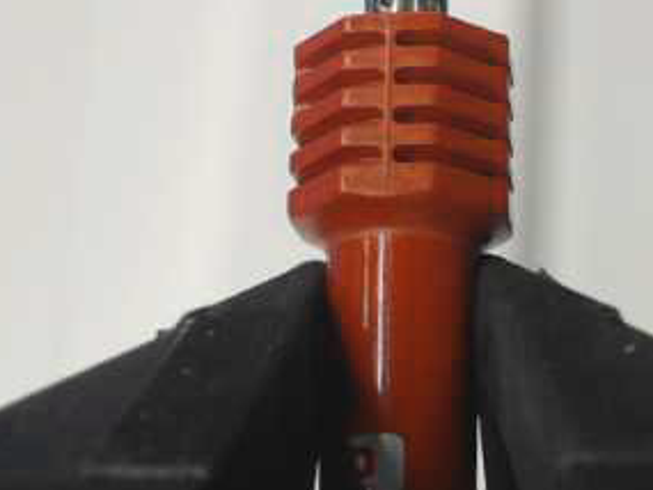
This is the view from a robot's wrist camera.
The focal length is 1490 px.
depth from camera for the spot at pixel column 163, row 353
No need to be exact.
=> 112 millimetres
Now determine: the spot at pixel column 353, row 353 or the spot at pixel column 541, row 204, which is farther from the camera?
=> the spot at pixel column 541, row 204
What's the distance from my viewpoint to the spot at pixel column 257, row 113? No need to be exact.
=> 333 millimetres
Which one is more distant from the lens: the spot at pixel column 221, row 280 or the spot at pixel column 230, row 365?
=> the spot at pixel column 221, row 280
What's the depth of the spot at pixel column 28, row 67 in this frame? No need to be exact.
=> 330 millimetres
